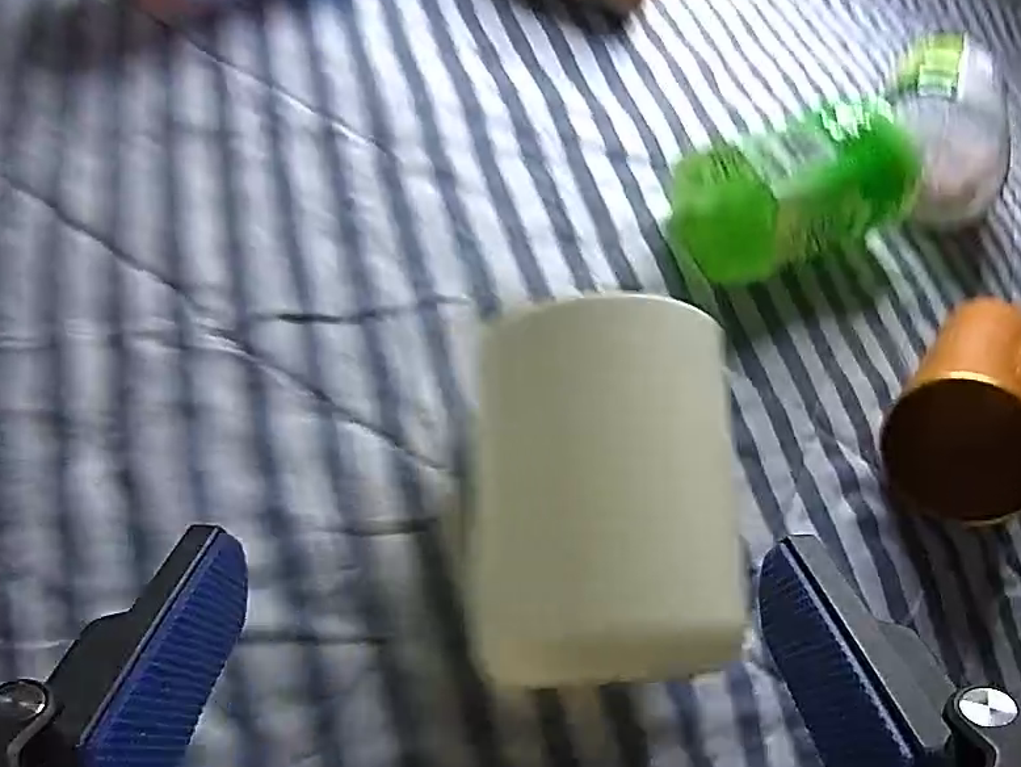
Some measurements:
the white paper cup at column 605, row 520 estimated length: 9.8 cm
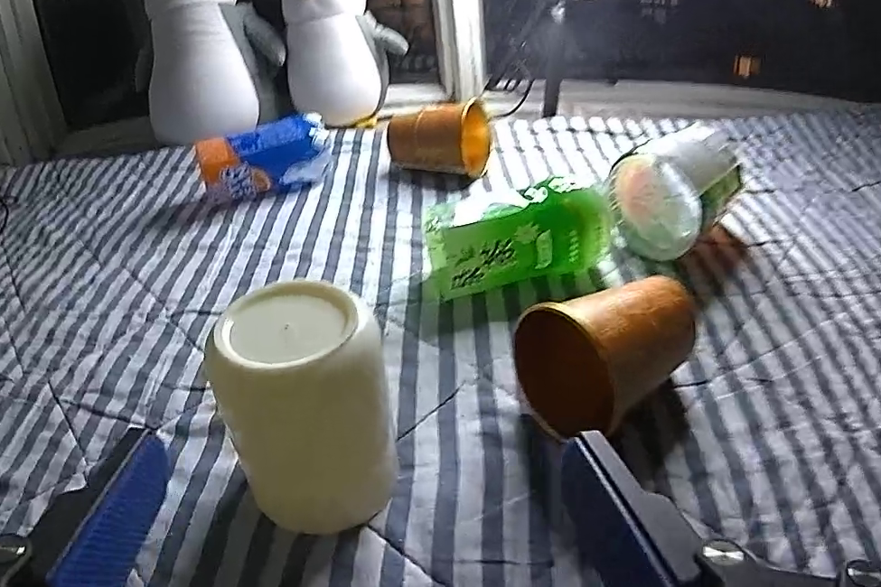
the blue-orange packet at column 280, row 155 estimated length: 12.5 cm
